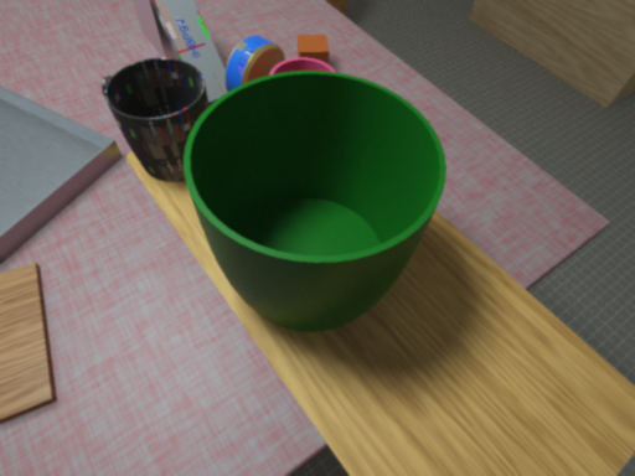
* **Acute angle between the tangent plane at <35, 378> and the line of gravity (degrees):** 90 deg
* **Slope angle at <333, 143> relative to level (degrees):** 86 deg
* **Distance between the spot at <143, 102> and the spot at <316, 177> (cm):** 22.2 cm
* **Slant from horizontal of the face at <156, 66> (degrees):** 89 deg
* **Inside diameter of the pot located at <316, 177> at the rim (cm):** 18.1 cm
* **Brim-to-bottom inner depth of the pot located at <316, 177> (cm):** 15.2 cm
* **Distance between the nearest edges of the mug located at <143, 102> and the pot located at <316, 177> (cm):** 7.3 cm
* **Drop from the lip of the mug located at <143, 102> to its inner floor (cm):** 9.4 cm
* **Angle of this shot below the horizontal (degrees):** 56 deg
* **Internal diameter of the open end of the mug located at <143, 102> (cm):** 9.5 cm
